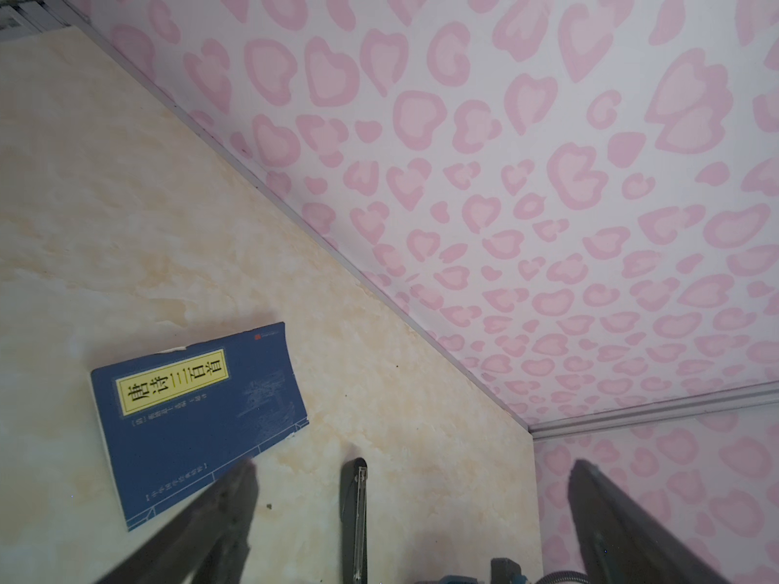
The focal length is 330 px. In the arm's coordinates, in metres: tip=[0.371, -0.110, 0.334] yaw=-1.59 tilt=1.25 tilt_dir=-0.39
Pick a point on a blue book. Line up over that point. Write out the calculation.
Blue book: at (195, 406)
Where the gripper would land: (111, 521)
Gap right in the image: about 0.027 m
Gap up in the image: about 0.091 m
Image right, in the arm's axes = (cos(yaw), sin(yaw)) = (cos(-1.59), sin(-1.59)) = (-0.019, -1.000)
Image up, in the arm's axes = (-sin(yaw), cos(yaw)) = (1.000, -0.019)
Move = gap right * image right + gap up * image up = 0.027 * (-0.019, -1.000) + 0.091 * (1.000, -0.019) = (0.090, -0.029) m
New position = tip + move = (0.371, -0.110) + (0.090, -0.029) = (0.461, -0.139) m
Distance to move = sqrt(0.090^2 + (-0.029)^2) = 0.095 m
Lined up before moving (within 0.02 m)? 0.095 >= 0.02, so no
